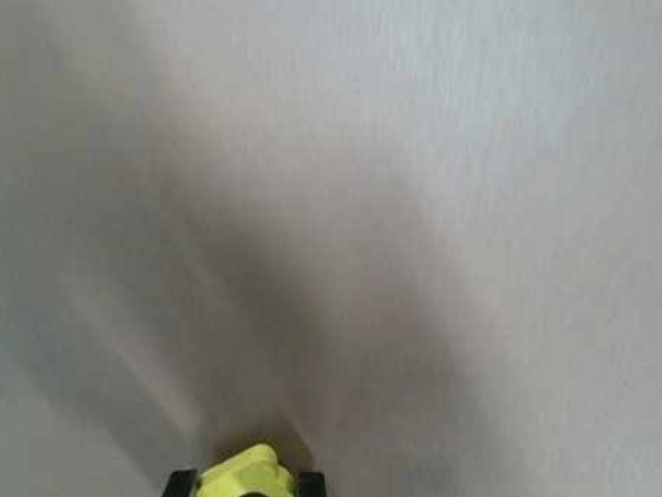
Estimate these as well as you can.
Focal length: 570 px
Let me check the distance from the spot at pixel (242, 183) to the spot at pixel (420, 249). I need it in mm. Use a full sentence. The distance from the spot at pixel (242, 183) to the spot at pixel (420, 249) is 47 millimetres.
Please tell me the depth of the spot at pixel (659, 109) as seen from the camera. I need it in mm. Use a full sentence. In camera coordinates, the spot at pixel (659, 109) has a depth of 137 millimetres.
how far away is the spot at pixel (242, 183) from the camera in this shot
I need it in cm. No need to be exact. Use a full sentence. Looking through the camera, the spot at pixel (242, 183) is about 14 centimetres away.
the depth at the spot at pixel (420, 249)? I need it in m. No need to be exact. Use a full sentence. Looking through the camera, the spot at pixel (420, 249) is about 0.14 metres away.
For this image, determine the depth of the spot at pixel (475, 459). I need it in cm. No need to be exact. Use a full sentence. The spot at pixel (475, 459) lies at roughly 15 centimetres from the camera.
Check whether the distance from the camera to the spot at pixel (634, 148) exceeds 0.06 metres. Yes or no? yes
